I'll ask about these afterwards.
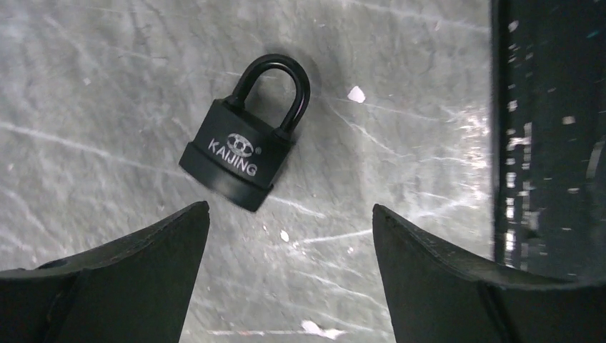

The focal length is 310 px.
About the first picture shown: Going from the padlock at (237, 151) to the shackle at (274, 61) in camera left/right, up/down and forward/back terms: 2 cm right, 5 cm up and 0 cm back.
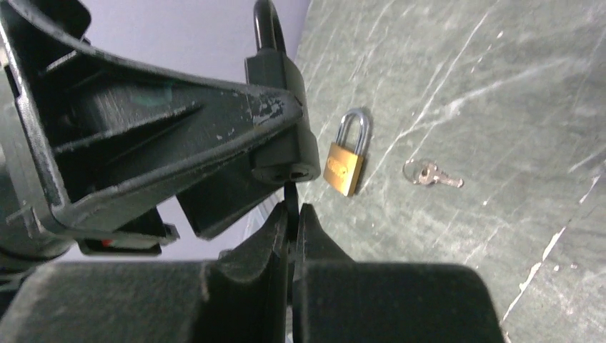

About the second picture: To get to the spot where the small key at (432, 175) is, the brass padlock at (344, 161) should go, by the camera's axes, 7 cm right, 2 cm down and 11 cm back.
